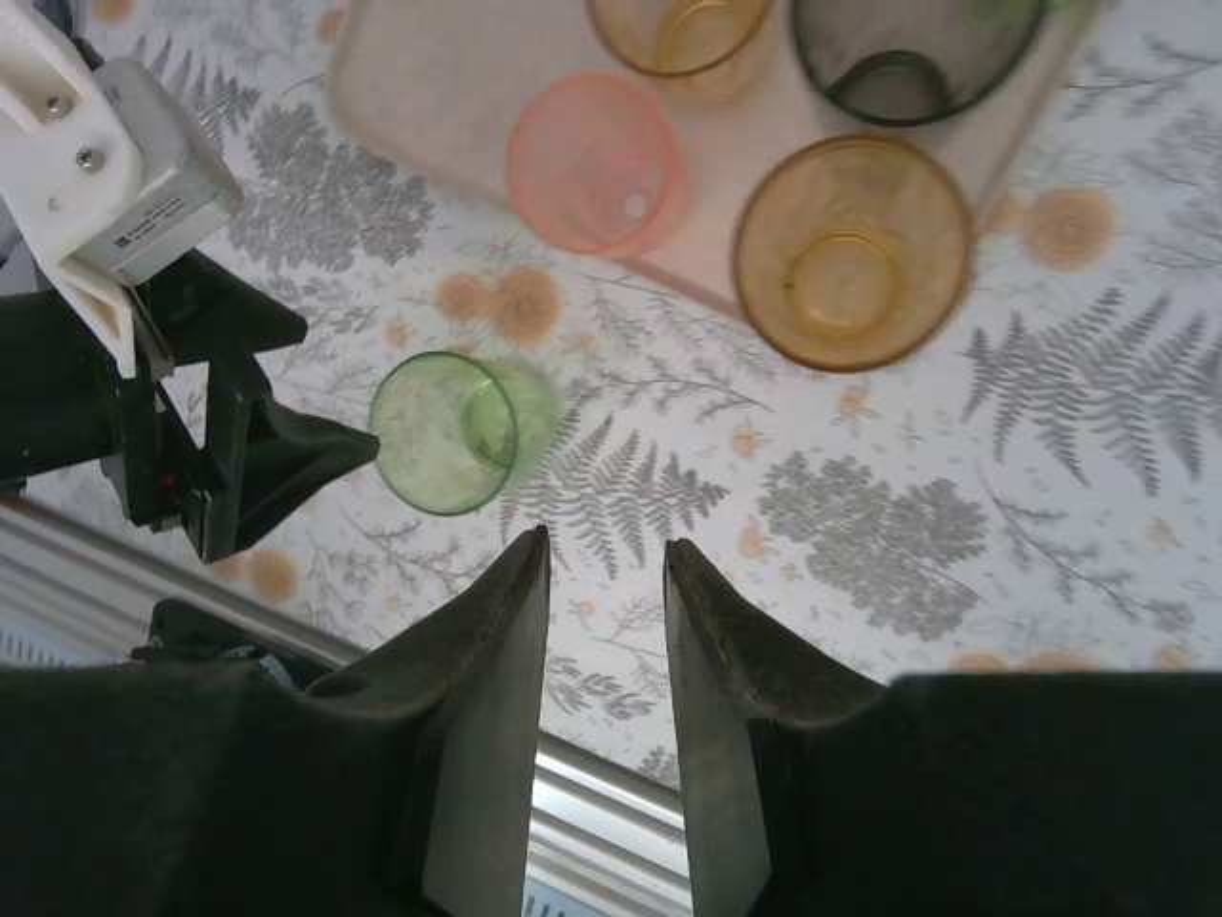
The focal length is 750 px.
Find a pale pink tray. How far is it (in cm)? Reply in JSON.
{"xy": [430, 77], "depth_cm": 44.6}
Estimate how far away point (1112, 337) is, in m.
0.370
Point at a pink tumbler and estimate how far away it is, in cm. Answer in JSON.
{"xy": [592, 161], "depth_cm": 41.9}
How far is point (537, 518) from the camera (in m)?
0.466
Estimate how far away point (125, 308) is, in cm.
21.3
